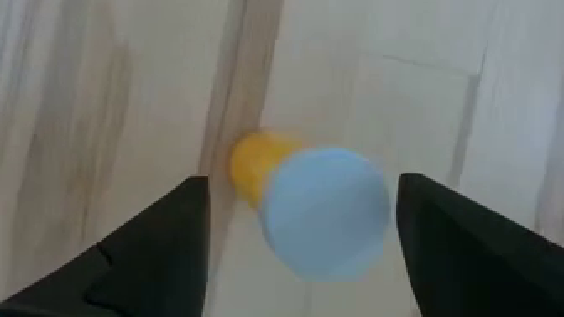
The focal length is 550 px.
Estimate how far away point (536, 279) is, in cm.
6.4
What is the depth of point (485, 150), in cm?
18.6
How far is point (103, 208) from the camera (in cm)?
15.9
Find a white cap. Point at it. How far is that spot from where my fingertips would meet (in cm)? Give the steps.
Where the fingertips would meet: pixel (304, 200), depth: about 11.0 cm
White cap: pixel (324, 210), depth: about 10.5 cm
Ahead = object depth - fingertip depth = 10.5 - 11.0 = -0.5 cm
Right of the fingertips: about 0.4 cm
Down from the fingertips: about 0.1 cm
Total distance = sqrt(ahead^2 + right^2 + down^2) = sqrt((-0.5)^2 + 0.4^2 + 0.1^2) = 0.6 cm
